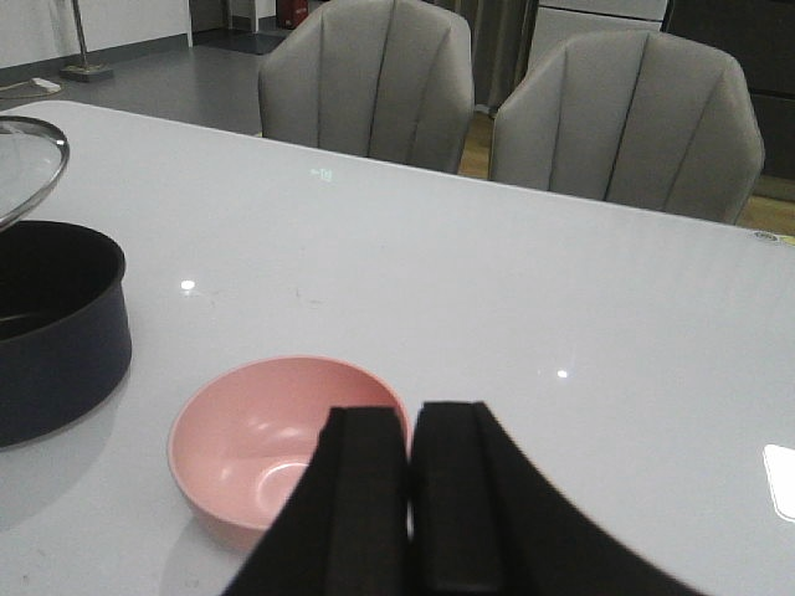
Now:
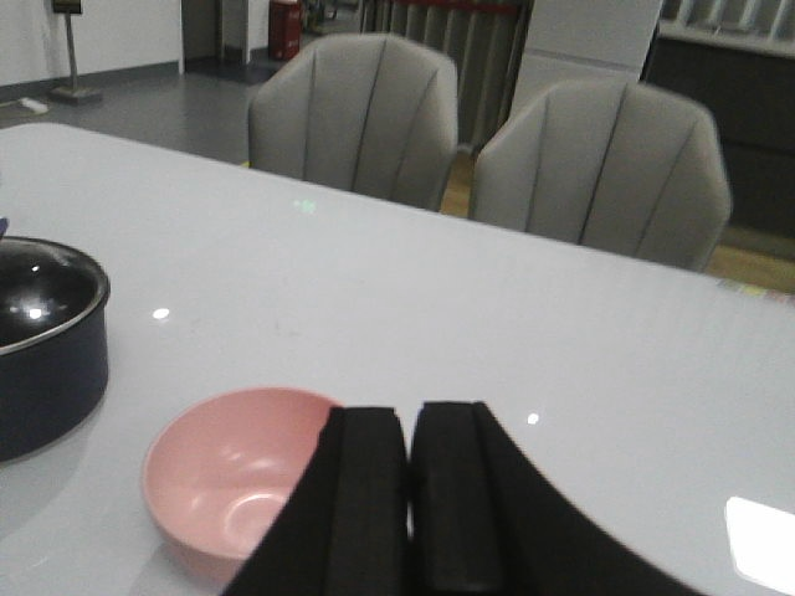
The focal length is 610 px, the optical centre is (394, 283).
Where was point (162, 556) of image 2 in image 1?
[193, 528]
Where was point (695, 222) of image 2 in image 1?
[723, 174]
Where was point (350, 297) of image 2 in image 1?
[371, 264]
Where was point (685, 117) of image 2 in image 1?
[711, 66]
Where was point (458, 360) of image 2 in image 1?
[484, 324]
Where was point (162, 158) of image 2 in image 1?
[174, 131]
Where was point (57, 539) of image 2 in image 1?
[90, 513]
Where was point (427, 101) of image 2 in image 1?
[442, 60]
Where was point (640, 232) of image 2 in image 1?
[668, 186]
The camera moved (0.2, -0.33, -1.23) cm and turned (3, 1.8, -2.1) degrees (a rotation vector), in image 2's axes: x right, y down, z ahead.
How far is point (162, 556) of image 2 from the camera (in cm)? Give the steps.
In image 1: (193, 528)
Lens distortion: small
Corrected for the turn = (193, 528) rotated by (-3, -1.8, 2.1) degrees = (157, 561)
Shift in x = 157 − 162 = -5 px, too small to triangulate
Depth ≈ 36.2 cm
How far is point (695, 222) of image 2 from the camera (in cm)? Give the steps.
In image 1: (723, 174)
Lens distortion: small
Corrected for the turn = (723, 174) rotated by (-3, -1.8, 2.1) degrees = (699, 220)
Shift in x = 699 − 695 = 4 px, too small to triangulate
Depth ≈ 112.7 cm
